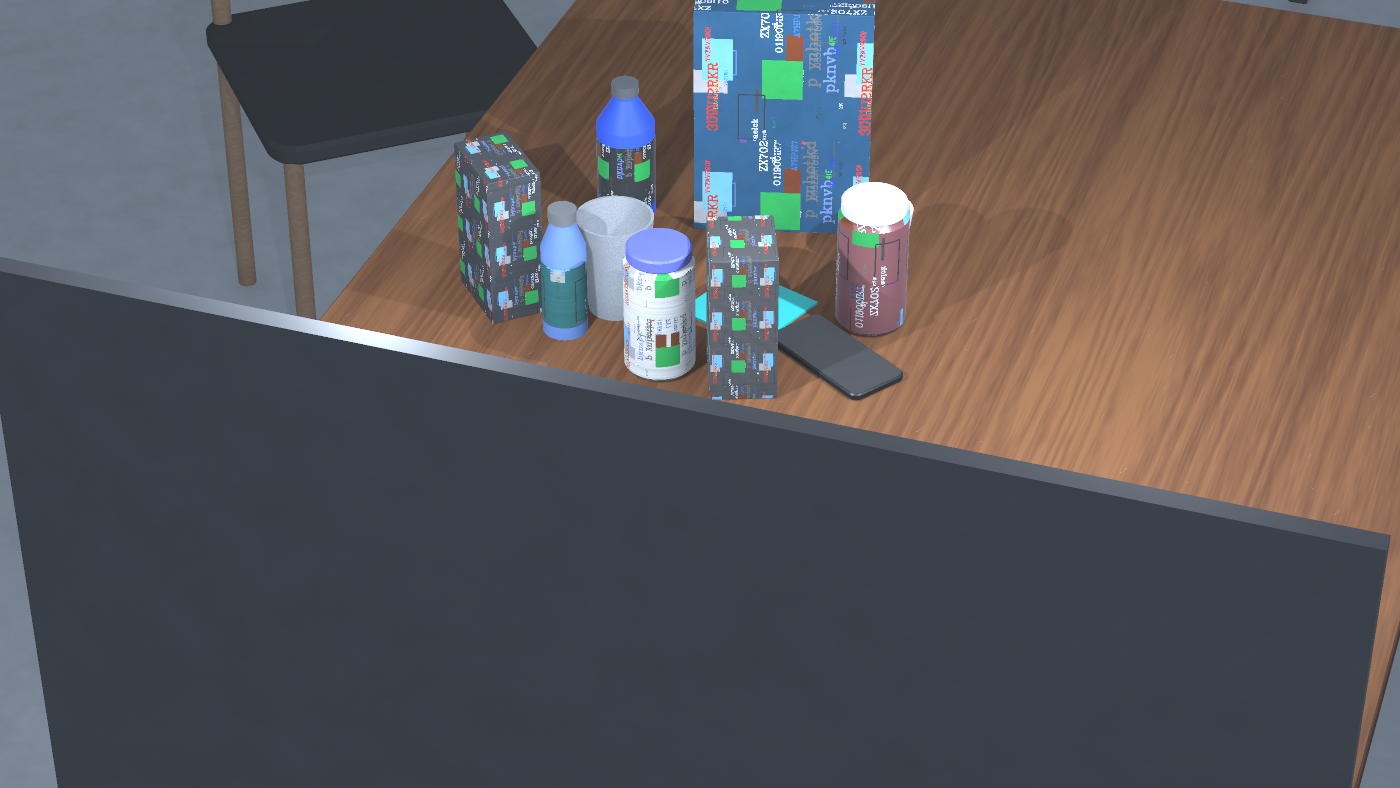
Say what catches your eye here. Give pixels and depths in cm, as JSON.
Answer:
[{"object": "box", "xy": [742, 307], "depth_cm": 323.1}, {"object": "bottle", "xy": [626, 145], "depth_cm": 351.6}]

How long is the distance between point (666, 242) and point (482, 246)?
0.222 metres

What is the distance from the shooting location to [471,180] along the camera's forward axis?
335.4 centimetres

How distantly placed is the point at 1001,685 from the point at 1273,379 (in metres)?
0.848

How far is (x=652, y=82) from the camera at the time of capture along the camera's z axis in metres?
3.834

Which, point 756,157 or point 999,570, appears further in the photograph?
point 756,157

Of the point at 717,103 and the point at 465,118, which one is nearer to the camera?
the point at 717,103

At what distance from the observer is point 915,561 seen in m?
2.554

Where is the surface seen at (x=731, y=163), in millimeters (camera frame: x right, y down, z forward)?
(34, -252, 3513)

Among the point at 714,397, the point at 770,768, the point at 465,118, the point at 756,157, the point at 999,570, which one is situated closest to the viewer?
the point at 999,570

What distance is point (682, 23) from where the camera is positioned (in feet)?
12.974

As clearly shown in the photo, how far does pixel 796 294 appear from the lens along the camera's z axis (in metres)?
3.452

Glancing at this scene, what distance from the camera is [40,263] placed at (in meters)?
5.061

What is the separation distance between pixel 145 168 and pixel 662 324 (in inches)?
87.58

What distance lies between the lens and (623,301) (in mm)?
3299

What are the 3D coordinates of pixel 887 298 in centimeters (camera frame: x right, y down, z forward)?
(19.6, -10.0, 336.1)

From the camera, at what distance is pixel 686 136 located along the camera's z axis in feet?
12.239

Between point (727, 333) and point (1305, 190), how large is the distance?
778 mm
